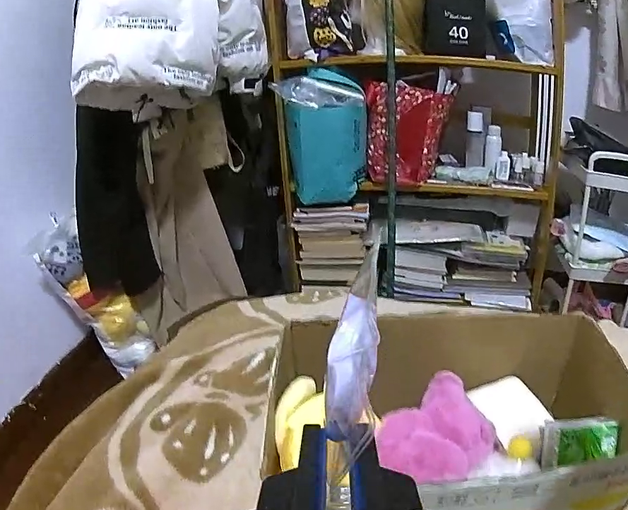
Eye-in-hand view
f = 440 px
How far is the patterned blanket at column 174, row 429 located from the pink plush at column 436, row 429? I need it in centimeters. 26.9
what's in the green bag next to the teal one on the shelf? The bag next to the teal one is red with a white pattern, not green, and I can't clearly make out what's in it.
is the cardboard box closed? No, it's open.
How far from the camera would you say the patterned blanket at column 174, row 429 is? I need it in centimeters. 38.6
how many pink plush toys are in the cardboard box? Just one.
